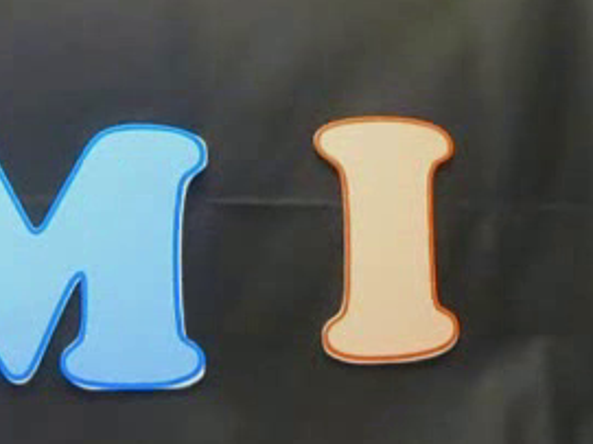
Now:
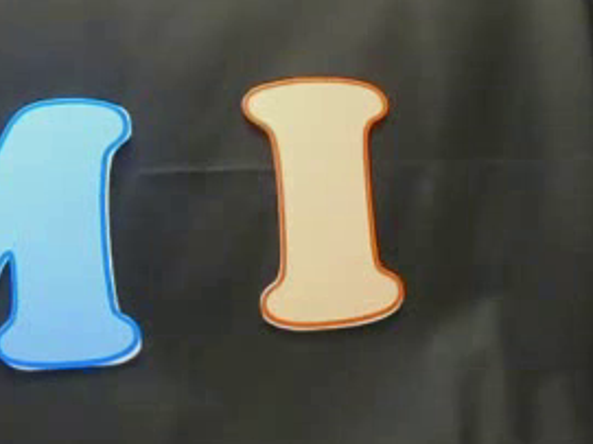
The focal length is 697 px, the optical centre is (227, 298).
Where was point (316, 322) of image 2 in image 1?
[374, 356]
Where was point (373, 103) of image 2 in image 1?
[439, 145]
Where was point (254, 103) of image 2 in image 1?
[326, 139]
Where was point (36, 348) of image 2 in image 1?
[101, 368]
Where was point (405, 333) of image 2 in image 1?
[458, 370]
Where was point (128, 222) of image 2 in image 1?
[198, 249]
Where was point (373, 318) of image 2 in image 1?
[428, 354]
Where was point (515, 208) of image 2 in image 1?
[568, 251]
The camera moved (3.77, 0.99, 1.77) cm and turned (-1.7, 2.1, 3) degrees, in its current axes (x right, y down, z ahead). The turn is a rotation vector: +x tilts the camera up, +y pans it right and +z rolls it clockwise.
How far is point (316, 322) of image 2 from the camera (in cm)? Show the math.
Match in image 1: (374, 356)
Lens distortion: too large to triangulate
Depth by eye ~ 65.4 cm
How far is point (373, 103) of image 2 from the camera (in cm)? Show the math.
Match in image 1: (439, 145)
Lens distortion: too large to triangulate
Depth by eye ~ 65.7 cm
